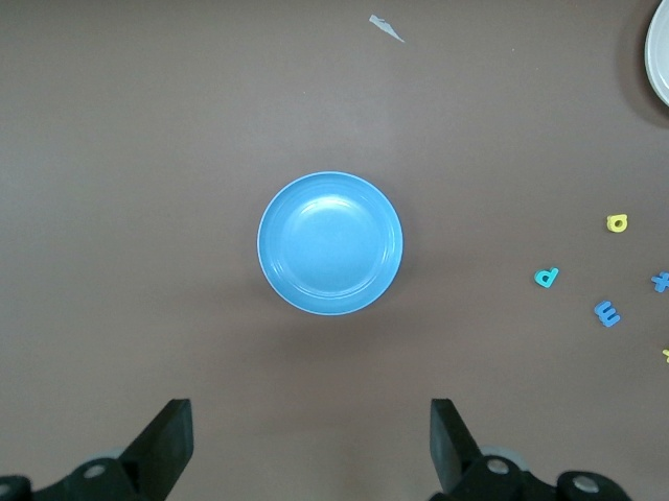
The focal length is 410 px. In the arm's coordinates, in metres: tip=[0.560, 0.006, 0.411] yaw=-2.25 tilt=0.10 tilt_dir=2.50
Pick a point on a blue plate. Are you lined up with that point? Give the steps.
Blue plate: at (330, 230)
Going straight down, the gripper lands at: (329, 245)
Gap right in the picture: about 0.003 m
Gap up in the picture: about 0.022 m
Picture right, in the arm's axes = (cos(yaw), sin(yaw)) = (cos(-2.25), sin(-2.25)) = (-0.628, -0.778)
Picture up, in the arm's axes = (-sin(yaw), cos(yaw)) = (0.778, -0.628)
Move = gap right * picture right + gap up * picture up = 0.003 * (-0.628, -0.778) + 0.022 * (0.778, -0.628) = (0.015, -0.016) m
Goal = tip + move = (0.560, 0.006) + (0.015, -0.016) = (0.575, -0.010) m
Distance to move = sqrt(0.015^2 + (-0.016)^2) = 0.022 m
Lined up (within 0.02 m)? 0.022 >= 0.02, so no
